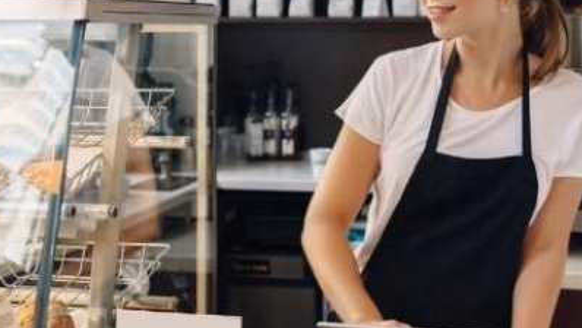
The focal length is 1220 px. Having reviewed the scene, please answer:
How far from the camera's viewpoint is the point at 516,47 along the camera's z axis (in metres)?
2.13

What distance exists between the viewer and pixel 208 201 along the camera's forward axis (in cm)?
207

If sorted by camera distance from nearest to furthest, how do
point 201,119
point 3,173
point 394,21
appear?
point 3,173 → point 201,119 → point 394,21

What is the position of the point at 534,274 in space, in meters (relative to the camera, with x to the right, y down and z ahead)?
(0.41, 0.19, 2.05)

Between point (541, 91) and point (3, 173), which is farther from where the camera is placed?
point (541, 91)

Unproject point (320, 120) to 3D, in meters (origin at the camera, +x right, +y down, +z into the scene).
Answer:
(0.12, -0.17, 4.72)

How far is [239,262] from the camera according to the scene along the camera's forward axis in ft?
14.0

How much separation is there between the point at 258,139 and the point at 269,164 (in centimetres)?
13

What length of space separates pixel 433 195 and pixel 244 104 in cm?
268

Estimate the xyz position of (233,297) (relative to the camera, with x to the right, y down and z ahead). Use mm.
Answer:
(-200, 465, 4282)

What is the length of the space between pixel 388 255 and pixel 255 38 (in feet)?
8.74

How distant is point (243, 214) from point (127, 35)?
2628 mm

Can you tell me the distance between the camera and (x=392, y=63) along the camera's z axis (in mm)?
2162

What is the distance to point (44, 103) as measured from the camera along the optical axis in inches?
63.6

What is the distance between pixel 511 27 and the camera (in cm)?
212

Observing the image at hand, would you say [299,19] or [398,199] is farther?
[299,19]

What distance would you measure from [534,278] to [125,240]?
70 centimetres

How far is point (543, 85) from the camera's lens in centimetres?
210

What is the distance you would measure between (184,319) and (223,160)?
309 cm

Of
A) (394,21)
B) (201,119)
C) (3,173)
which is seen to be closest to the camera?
(3,173)

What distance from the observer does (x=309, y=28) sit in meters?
4.68

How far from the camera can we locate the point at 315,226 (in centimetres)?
208
